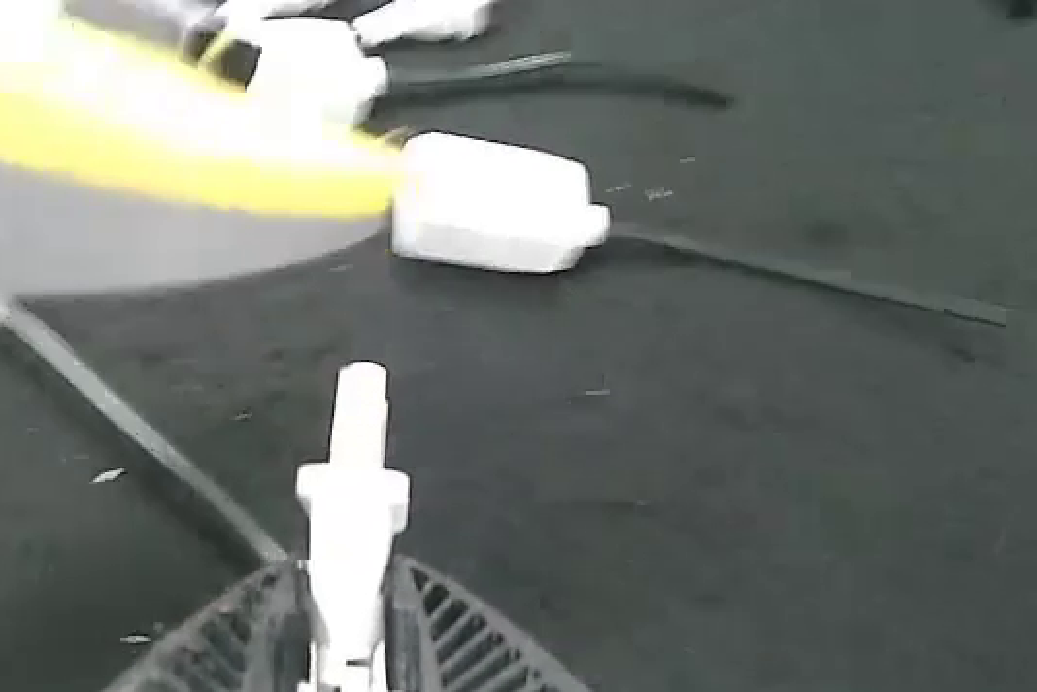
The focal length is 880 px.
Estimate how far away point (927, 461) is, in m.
0.24
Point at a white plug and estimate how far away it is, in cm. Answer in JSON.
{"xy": [478, 203], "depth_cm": 23.2}
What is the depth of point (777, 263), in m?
0.27
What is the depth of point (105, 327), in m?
0.22
